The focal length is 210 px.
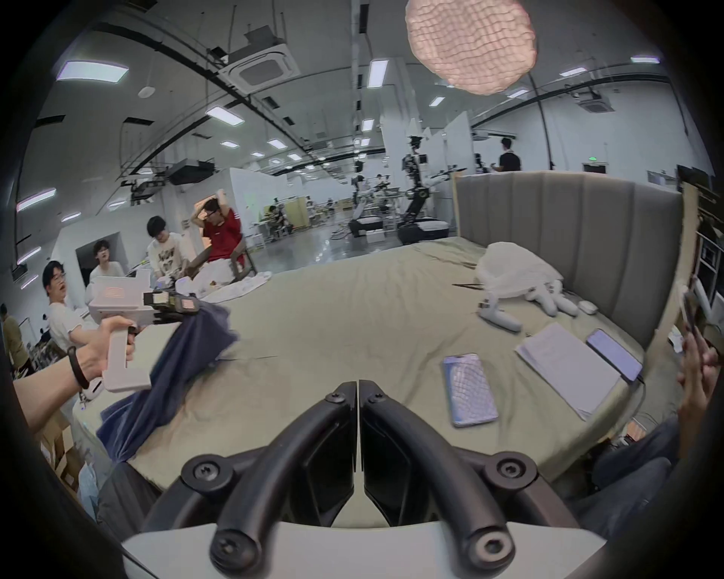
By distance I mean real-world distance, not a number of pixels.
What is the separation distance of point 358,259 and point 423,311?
0.622 meters

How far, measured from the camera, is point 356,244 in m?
3.749

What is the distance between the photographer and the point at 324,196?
6895 millimetres

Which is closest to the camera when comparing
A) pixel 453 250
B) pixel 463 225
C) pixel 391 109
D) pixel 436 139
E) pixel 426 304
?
pixel 426 304

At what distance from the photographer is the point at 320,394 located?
0.364 meters

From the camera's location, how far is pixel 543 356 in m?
0.300

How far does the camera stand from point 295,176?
6765 mm

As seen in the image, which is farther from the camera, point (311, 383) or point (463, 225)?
point (463, 225)

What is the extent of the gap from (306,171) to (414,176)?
5748 mm

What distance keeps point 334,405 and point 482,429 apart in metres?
0.288

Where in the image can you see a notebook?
(565, 364)

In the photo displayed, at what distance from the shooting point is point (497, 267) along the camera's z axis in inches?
22.45

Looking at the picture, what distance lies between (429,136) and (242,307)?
14.748 ft

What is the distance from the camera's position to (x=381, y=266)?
3.102 ft

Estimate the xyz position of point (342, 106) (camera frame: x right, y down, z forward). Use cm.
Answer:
(-66.3, -618.5, 548.6)

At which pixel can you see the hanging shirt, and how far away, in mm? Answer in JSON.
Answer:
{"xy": [184, 361], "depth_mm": 373}

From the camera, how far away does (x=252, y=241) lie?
225.55 inches

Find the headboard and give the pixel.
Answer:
[568,236]

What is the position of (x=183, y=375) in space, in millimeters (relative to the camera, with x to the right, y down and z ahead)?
(-437, 208, 376)

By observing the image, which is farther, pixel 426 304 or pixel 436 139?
pixel 436 139
